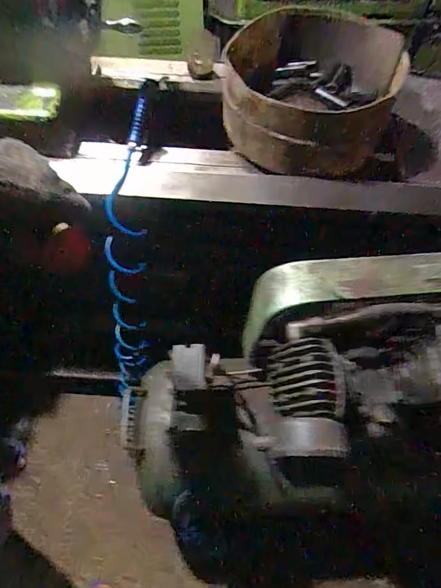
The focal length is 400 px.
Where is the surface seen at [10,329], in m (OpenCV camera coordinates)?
(-0.592, 0.099, 1.122)

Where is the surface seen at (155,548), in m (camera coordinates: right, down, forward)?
(-0.181, 0.705, 1.110)

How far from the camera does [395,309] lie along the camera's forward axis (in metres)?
0.59

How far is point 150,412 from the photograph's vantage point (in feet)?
2.76

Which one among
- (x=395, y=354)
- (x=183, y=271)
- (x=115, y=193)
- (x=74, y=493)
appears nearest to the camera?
(x=395, y=354)

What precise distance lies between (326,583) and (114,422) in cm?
73.2

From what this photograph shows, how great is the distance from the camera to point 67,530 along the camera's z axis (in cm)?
112.1

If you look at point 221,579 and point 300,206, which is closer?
point 300,206

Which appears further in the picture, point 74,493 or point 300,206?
point 74,493

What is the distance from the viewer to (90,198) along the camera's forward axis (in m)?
0.71

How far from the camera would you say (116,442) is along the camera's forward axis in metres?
1.23

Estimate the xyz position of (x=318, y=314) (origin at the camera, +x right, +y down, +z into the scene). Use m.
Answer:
(0.148, 0.031, 0.604)

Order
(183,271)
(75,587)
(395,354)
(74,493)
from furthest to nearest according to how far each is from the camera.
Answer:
(74,493), (75,587), (183,271), (395,354)

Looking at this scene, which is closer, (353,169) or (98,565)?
(353,169)

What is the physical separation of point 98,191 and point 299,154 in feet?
1.19

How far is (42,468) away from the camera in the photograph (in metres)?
1.18

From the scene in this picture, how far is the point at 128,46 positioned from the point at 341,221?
1.788 feet

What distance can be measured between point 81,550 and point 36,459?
0.934 feet

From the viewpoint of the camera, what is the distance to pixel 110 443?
1228mm

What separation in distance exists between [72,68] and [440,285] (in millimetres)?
779

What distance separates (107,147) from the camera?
74.8 cm

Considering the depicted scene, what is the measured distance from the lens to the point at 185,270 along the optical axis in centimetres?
86.9

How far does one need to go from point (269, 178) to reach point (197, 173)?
5.11 inches
